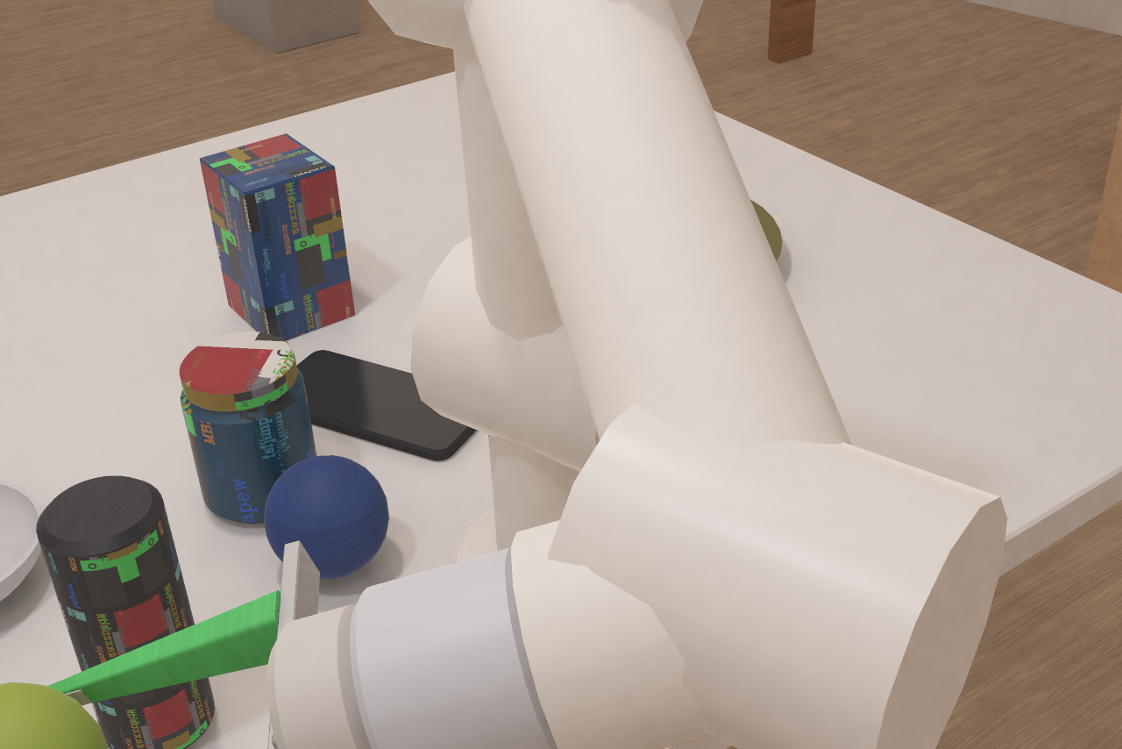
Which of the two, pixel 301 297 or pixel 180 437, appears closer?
pixel 180 437

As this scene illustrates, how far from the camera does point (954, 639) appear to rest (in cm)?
36.9

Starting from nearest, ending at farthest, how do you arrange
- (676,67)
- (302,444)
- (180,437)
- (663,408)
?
1. (663,408)
2. (676,67)
3. (302,444)
4. (180,437)

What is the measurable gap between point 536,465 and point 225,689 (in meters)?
0.20

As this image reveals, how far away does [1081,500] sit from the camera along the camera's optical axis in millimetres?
767

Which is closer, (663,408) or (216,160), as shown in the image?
(663,408)

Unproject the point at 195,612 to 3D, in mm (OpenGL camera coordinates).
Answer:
(-195, -127, -704)

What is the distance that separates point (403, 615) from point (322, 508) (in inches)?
12.38

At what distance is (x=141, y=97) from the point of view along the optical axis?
3539 mm

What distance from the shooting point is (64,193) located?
3.769 ft

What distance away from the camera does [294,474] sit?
697 mm

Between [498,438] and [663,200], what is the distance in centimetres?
23.0

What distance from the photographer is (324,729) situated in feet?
1.23

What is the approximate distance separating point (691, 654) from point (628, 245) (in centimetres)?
12.6

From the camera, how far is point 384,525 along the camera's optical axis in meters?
0.71

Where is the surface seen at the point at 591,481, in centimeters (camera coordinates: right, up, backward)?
(0.9, -3.0, -37.1)

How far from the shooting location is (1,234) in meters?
1.09
